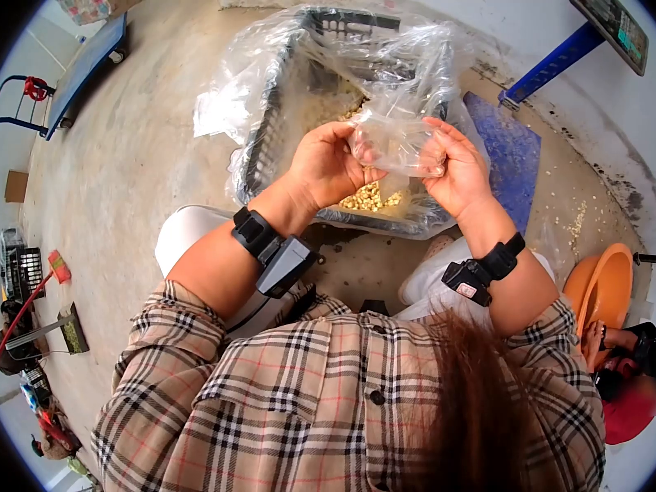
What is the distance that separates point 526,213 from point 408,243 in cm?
38.4

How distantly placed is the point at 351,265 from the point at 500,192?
473 mm

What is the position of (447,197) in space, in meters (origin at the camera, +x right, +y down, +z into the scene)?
(0.139, -0.057, 0.267)

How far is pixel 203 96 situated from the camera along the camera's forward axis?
0.680 meters

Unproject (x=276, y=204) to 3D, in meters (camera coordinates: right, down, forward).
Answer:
(-0.054, -0.043, 0.258)

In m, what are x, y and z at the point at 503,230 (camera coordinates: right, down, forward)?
(0.196, -0.018, 0.232)

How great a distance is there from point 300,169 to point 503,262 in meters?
0.244

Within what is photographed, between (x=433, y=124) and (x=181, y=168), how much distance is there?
0.774m

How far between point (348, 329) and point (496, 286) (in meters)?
0.184

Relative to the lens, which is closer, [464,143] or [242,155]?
[464,143]

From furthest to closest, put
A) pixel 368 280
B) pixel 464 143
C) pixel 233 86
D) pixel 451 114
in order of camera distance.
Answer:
pixel 368 280 → pixel 233 86 → pixel 451 114 → pixel 464 143

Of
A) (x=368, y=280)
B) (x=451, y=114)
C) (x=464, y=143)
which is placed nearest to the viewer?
(x=464, y=143)

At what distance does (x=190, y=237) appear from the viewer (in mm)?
280

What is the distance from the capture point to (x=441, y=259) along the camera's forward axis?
61.5cm

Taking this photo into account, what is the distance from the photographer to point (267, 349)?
179 mm

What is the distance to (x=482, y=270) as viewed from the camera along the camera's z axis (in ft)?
0.837

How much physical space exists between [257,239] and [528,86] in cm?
82.7

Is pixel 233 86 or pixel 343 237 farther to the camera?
pixel 343 237

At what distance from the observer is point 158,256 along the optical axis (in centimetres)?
31.0

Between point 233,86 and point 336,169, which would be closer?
point 336,169

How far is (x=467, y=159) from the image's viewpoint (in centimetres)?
23.2

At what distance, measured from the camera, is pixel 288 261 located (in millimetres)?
246

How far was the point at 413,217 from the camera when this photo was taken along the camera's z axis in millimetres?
420
